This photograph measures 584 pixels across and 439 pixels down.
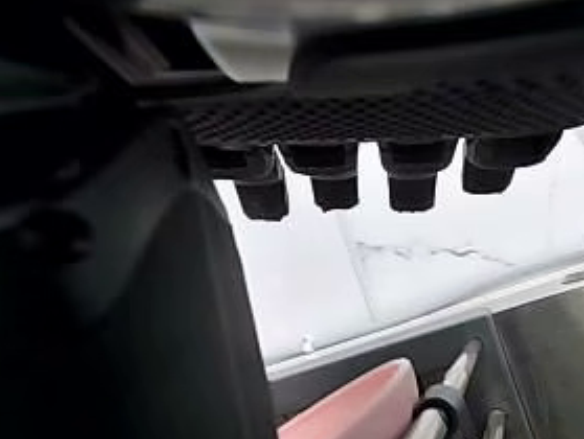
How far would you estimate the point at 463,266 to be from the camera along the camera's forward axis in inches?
15.78

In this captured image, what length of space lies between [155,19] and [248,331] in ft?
0.10

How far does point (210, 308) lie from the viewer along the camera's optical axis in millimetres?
62

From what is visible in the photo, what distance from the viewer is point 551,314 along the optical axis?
242 mm

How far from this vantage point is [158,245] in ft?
0.19

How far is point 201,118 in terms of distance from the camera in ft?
0.24

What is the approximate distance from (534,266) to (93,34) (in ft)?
1.21

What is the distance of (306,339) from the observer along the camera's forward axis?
1.445 feet

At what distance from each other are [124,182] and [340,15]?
2.2 cm

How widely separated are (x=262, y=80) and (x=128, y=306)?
0.03 meters

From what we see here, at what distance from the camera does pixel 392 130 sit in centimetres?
7.8

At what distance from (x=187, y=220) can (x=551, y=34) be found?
37 mm

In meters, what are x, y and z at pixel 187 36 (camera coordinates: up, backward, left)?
(0.015, -0.058, 0.009)

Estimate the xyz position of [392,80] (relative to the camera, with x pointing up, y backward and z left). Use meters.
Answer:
(0.013, -0.063, -0.010)

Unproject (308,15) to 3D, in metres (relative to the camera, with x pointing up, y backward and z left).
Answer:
(0.016, -0.055, -0.001)

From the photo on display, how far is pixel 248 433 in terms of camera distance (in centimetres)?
6.5

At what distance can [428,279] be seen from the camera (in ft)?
1.34
